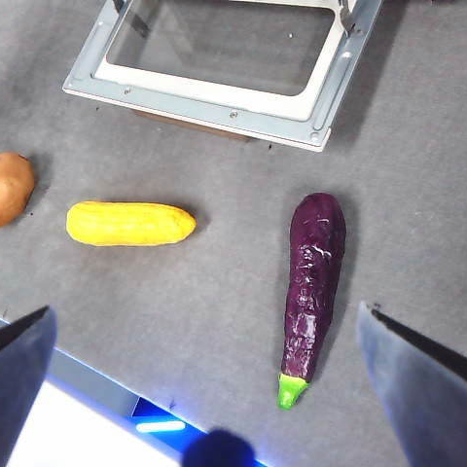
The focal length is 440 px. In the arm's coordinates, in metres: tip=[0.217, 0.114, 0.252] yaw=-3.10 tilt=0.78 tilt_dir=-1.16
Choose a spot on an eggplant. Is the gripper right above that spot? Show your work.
Eggplant: at (318, 224)
Going straight down, the gripper lands at: (307, 359)
Gap right in the image ≈ 0.017 m
Gap up in the image ≈ 0.098 m
Image right, in the arm's axes = (cos(yaw), sin(yaw)) = (cos(-3.10), sin(-3.10)) = (-0.999, -0.042)
Image up, in the arm's axes = (-sin(yaw), cos(yaw)) = (0.042, -0.999)
Move = gap right × image right + gap up × image up = 0.017 × (-0.999, -0.042) + 0.098 × (0.042, -0.999) = (-0.013, -0.099) m
Target = tip + move = (0.217, 0.114) + (-0.013, -0.099) = (0.204, 0.015) m
Length of the move = √((-0.013)² + (-0.099)²) = 0.100 m
Lined up (within 0.02 m)? 0.100 ≥ 0.02, so no
